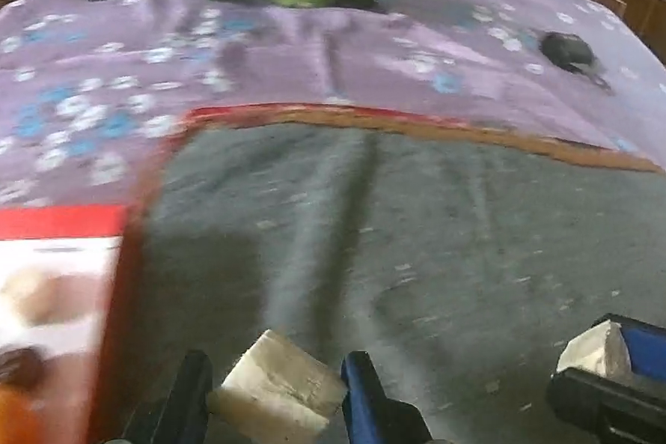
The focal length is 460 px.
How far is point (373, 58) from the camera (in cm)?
33.5
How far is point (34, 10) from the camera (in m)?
0.418
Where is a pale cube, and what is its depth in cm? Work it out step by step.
Pixel: (278, 403)
Endpoints: (235, 364), (325, 428)
Apparent span = sqrt((325 - 235)^2 + (428 - 364)^2) = 110 px
True span: about 2.5 cm
Depth = focal length * true span / apparent span = 460 * 2.5 / 110 = 10.5 cm
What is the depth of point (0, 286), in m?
0.197
